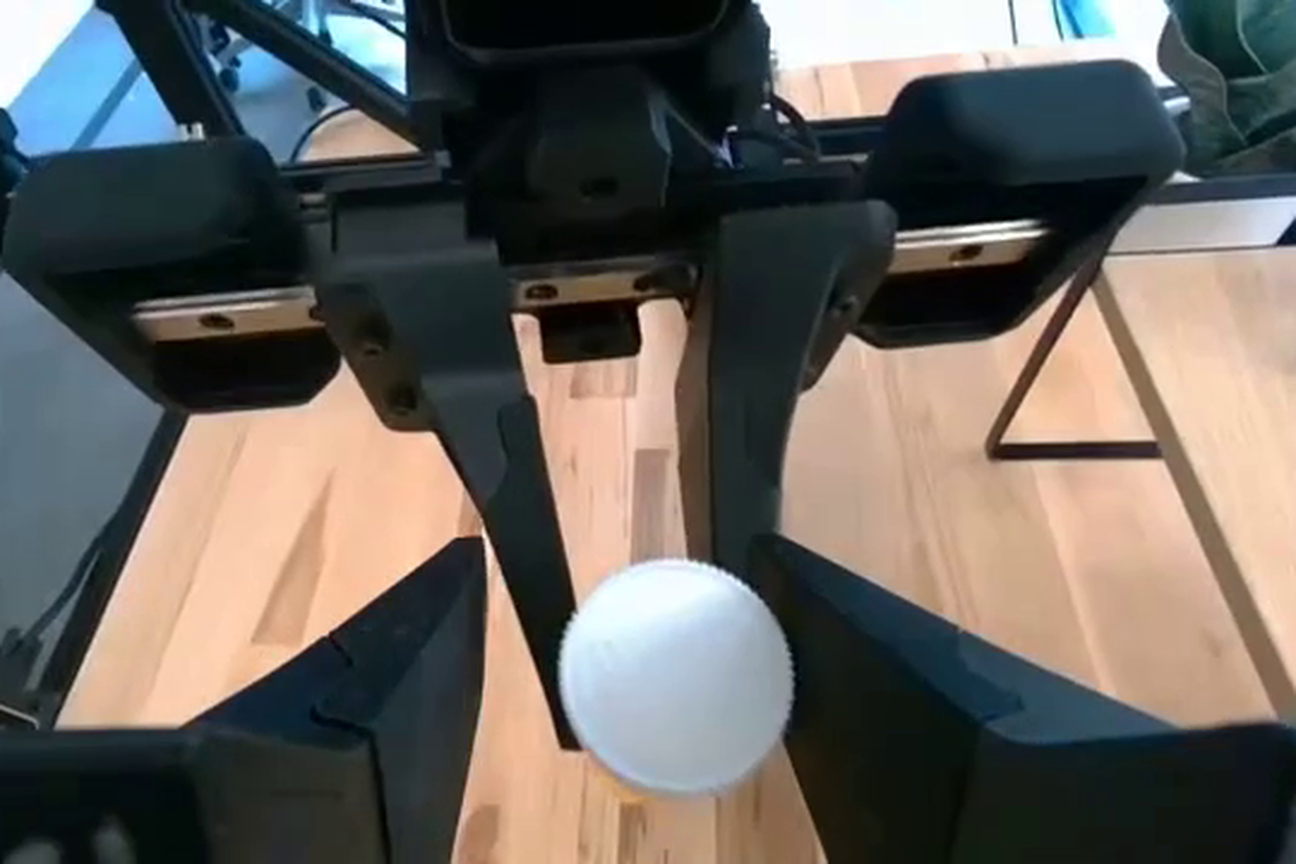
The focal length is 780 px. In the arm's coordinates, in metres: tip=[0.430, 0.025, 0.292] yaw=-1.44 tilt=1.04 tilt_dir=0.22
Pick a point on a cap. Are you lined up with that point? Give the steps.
Cap: at (678, 678)
Going straight down, the gripper lands: below the picture
Offset right in the picture ≈ 0.004 m
Offset up in the picture ≈ -0.021 m, ignoring height (the point only appears above the landing spot because of the viewpoint)
Picture right, in the arm's axes = (cos(yaw), sin(yaw)) = (cos(-1.44), sin(-1.44)) = (0.130, -0.991)
Picture up, in the arm's axes = (-sin(yaw), cos(yaw)) = (0.991, 0.130)
Move = offset right * picture right + offset up * picture up = 0.004 * (0.130, -0.991) + (-0.021) * (0.991, 0.130) = (-0.020, -0.007) m
Goal = tip + move = (0.430, 0.025) + (-0.020, -0.007) = (0.410, 0.018) m
Distance to move = sqrt((-0.020)^2 + (-0.007)^2) = 0.021 m
Lined up (within 0.02 m)? 0.021 >= 0.02, so no
